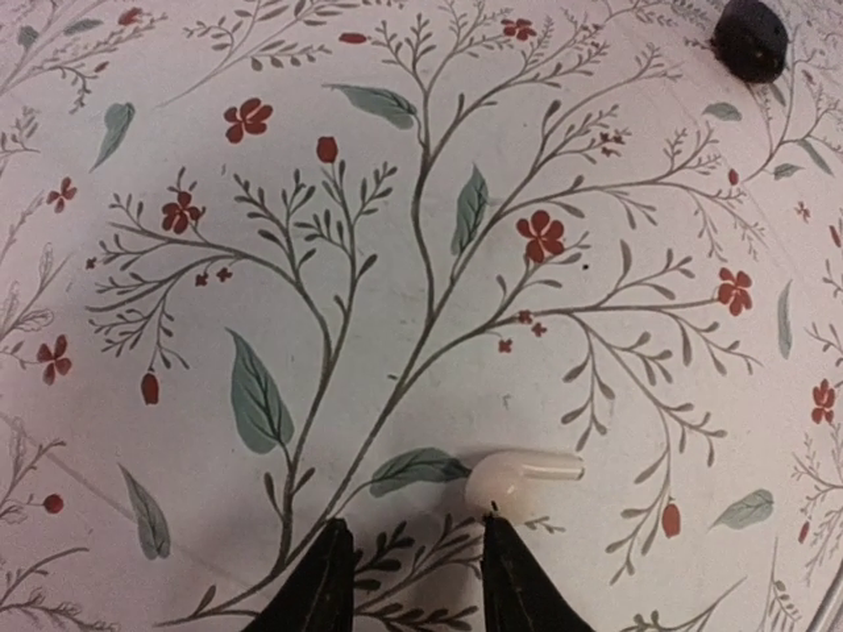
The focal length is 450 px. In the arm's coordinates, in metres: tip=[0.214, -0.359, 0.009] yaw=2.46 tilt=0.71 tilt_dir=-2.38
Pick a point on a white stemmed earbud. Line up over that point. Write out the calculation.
White stemmed earbud: at (498, 481)
Spot straight below the gripper: (416, 530)
Offset right in the image ≈ 0.021 m
Offset up in the image ≈ 0.012 m
Image right, in the arm's axes = (cos(yaw), sin(yaw)) = (cos(2.46), sin(2.46)) = (-0.777, 0.630)
Image up, in the arm's axes = (-sin(yaw), cos(yaw)) = (-0.630, -0.777)
Move = offset right · image right + offset up · image up = 0.021 · (-0.777, 0.630) + 0.012 · (-0.630, -0.777) = (-0.024, 0.004) m
Goal = tip + move = (0.214, -0.359) + (-0.024, 0.004) = (0.190, -0.355) m
Length of the move = √((-0.024)² + 0.004²) = 0.024 m
Lined up to begin with (within 0.02 m)? 0.024 ≥ 0.02, so no
